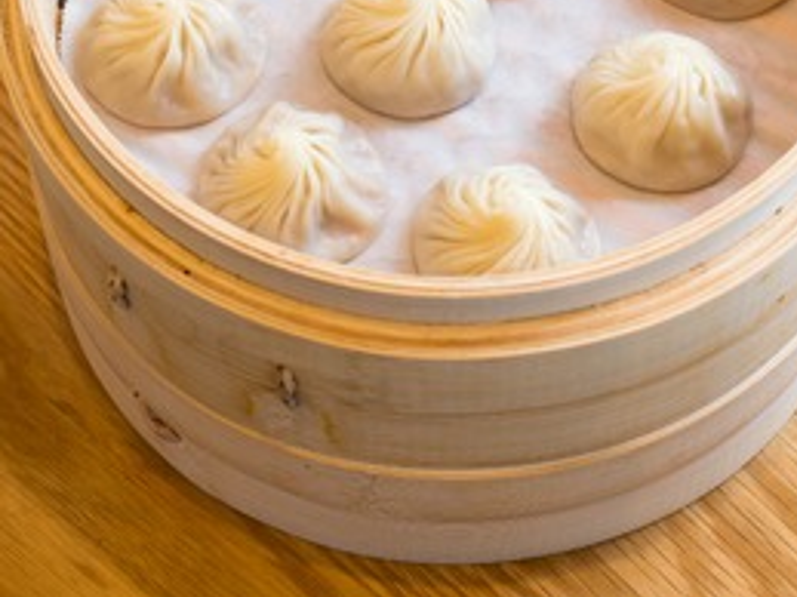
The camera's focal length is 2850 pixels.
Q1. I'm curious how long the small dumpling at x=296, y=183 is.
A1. 1.9 inches.

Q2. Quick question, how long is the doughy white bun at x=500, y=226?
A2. 1.8 inches.

